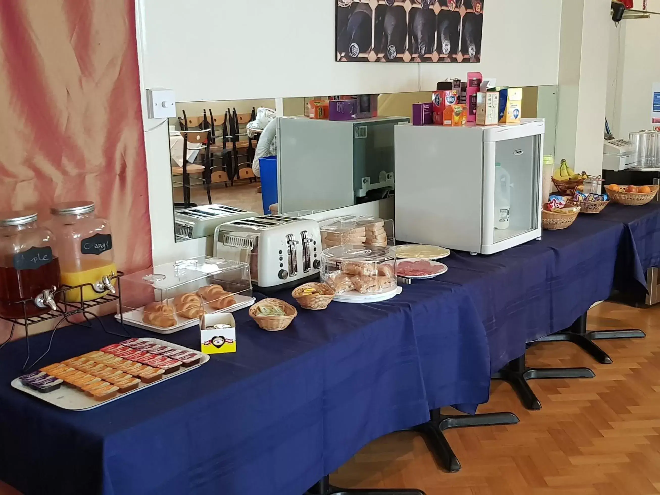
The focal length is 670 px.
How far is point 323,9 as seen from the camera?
8.10 feet

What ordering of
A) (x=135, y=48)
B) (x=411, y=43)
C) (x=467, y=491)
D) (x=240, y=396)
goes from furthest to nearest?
1. (x=411, y=43)
2. (x=467, y=491)
3. (x=135, y=48)
4. (x=240, y=396)

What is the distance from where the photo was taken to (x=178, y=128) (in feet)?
6.93

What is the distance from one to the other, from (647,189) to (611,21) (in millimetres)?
1168

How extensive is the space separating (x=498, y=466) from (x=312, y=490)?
71 cm

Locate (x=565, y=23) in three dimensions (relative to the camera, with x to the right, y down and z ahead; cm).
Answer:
(128, -121, 364)

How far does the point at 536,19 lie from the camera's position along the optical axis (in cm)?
348

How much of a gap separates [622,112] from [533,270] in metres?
3.25

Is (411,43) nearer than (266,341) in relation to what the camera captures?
No

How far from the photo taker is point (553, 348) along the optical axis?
11.4 feet

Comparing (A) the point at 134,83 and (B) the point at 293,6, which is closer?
(A) the point at 134,83

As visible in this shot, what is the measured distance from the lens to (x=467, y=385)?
2229mm

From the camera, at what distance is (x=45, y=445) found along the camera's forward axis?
1.33 meters

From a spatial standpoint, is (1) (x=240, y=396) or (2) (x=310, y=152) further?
(2) (x=310, y=152)

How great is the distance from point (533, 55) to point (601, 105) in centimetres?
64

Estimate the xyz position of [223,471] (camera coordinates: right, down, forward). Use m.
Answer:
(-0.23, 0.48, 1.44)

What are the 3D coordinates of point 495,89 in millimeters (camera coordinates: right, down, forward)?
(637, -608, 2582)

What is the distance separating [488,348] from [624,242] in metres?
1.23

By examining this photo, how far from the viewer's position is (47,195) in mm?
1788

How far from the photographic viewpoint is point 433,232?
2629 mm

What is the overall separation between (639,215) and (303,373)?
227 centimetres

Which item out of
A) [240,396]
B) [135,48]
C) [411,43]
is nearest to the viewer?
[240,396]

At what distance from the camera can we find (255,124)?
7.75 ft
